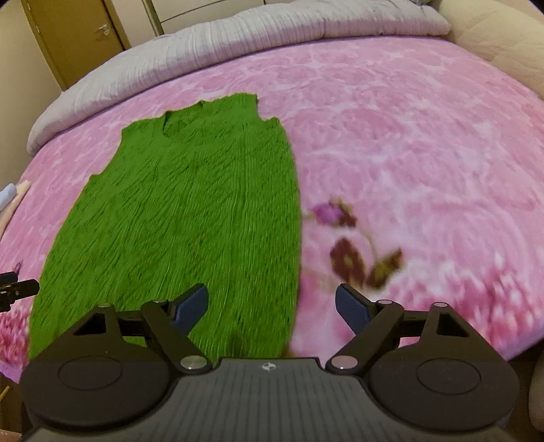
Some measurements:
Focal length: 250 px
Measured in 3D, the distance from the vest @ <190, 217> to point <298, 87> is 15.3 in.
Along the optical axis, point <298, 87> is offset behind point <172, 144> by 2.8 in.
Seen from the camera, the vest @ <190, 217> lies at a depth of 10.7 in.
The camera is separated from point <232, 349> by 7.0 in.
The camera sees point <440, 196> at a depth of 9.3 in.
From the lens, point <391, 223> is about 9.1 in away.
